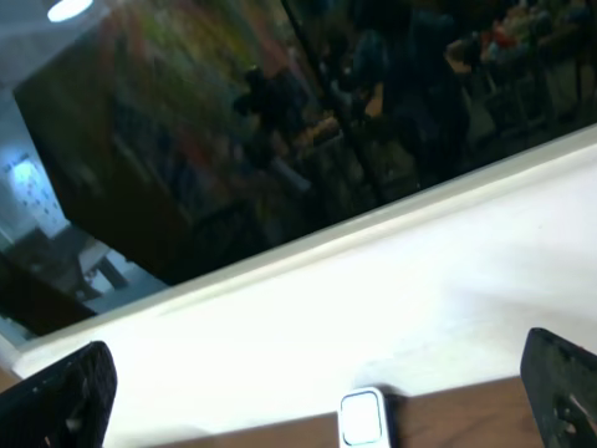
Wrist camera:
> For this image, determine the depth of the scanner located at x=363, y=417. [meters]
Looks like 0.702 m.
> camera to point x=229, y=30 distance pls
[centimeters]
About 53.0 cm.
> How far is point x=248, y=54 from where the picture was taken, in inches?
21.3 in or so.
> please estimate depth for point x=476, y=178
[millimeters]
Point x=476, y=178 sits about 555 mm away.
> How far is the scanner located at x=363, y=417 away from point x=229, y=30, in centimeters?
That's roughly 65.0 cm.
